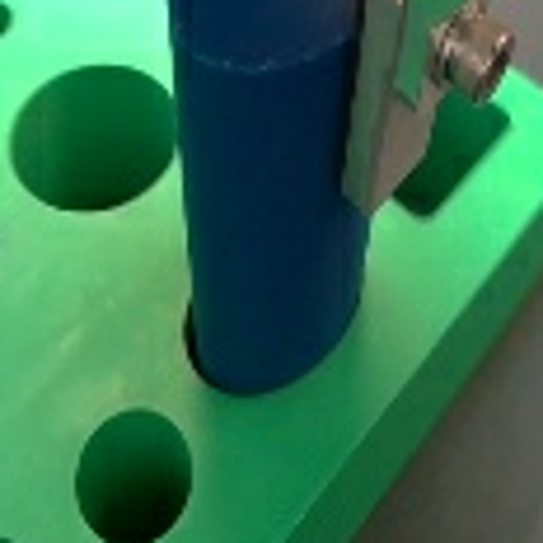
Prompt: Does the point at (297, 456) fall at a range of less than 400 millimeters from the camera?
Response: Yes.

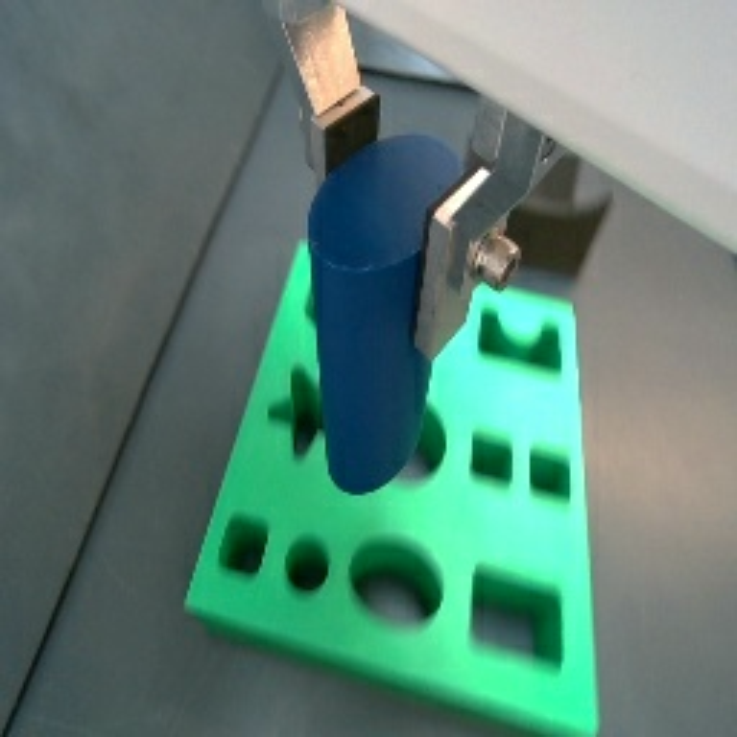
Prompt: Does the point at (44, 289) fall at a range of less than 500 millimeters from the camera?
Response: Yes.

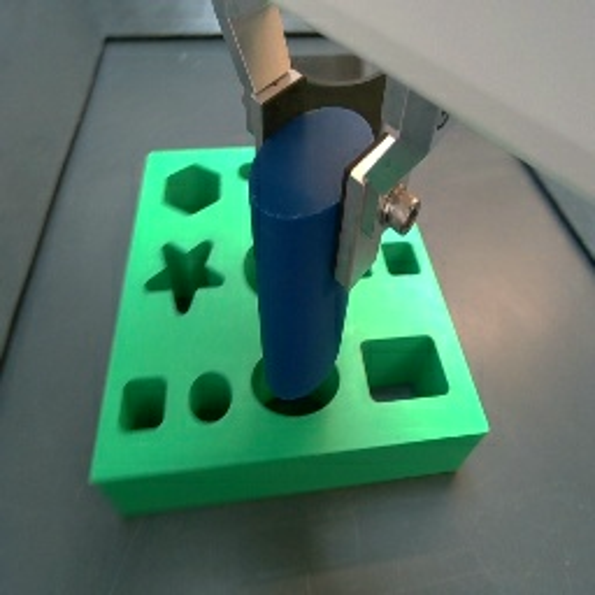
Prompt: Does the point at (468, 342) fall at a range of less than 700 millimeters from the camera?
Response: Yes.

